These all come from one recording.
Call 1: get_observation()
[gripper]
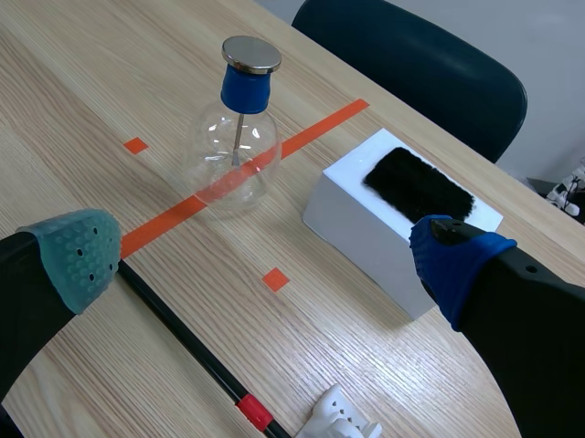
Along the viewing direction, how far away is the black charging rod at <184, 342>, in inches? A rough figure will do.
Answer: 11 inches
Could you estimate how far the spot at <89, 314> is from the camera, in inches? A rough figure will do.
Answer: 11 inches
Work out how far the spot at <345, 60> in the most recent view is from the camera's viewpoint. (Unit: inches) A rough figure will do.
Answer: 25 inches
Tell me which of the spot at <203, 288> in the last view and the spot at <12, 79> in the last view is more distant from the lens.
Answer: the spot at <12, 79> in the last view
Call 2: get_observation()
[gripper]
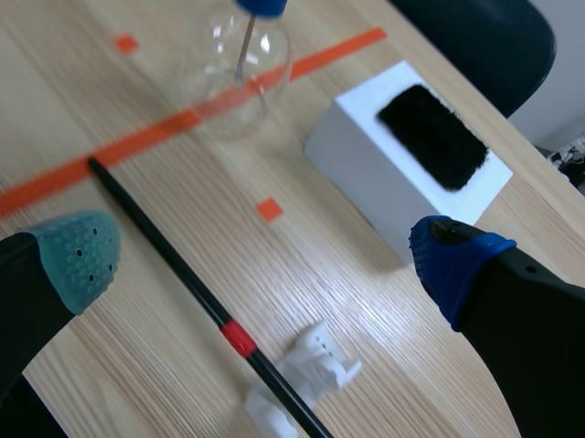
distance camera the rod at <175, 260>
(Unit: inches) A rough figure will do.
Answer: 10 inches
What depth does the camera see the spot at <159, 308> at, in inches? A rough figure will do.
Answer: 10 inches
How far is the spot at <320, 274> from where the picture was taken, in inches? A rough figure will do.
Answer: 12 inches
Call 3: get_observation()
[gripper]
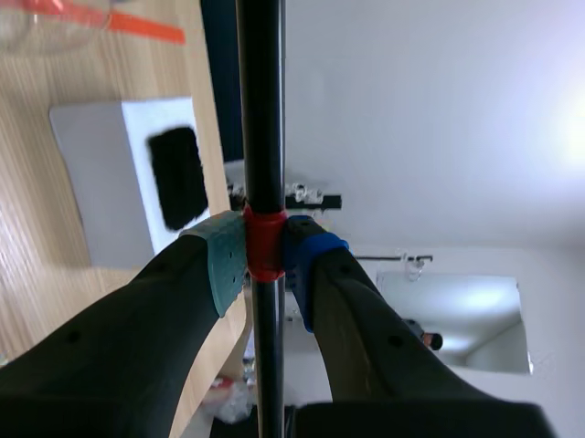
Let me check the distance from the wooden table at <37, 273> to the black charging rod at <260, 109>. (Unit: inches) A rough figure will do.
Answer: 12 inches
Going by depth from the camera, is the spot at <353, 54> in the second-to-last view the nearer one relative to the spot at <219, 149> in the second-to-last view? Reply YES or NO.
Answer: NO
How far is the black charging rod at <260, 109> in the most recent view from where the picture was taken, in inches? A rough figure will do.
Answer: 4 inches
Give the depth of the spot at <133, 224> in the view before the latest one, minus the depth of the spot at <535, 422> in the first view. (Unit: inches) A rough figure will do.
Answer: 8 inches
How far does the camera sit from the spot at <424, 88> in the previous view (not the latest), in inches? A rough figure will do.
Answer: 13 inches
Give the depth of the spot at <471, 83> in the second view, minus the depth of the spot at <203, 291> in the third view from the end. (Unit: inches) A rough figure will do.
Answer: 10 inches
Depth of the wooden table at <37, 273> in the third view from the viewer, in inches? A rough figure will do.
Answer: 12 inches
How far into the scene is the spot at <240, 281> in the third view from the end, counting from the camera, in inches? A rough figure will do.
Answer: 13 inches
